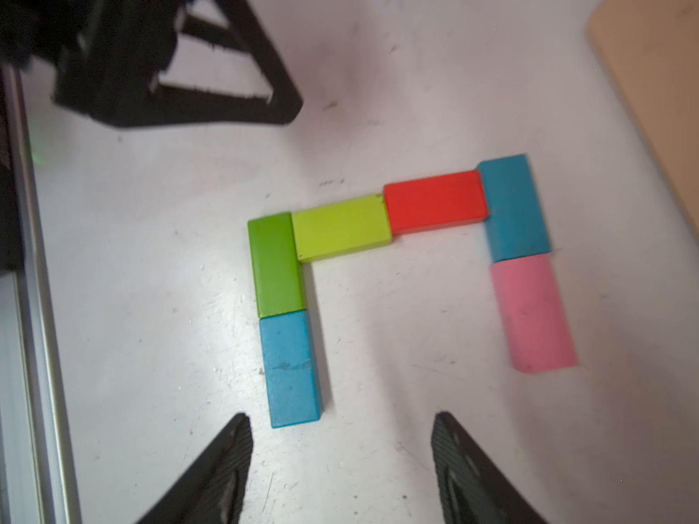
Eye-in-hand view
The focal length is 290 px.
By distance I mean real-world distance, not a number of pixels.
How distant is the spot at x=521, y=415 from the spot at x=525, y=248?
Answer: 9.1 cm.
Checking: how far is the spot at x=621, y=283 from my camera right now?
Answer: 17.8 cm.
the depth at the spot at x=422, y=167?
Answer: 19.5 cm.
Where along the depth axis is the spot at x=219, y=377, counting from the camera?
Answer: 18.4 cm.
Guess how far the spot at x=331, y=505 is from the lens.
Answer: 17.1 cm.
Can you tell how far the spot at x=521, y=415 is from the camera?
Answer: 17.1 cm.
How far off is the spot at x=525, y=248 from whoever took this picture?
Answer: 17.1 cm.
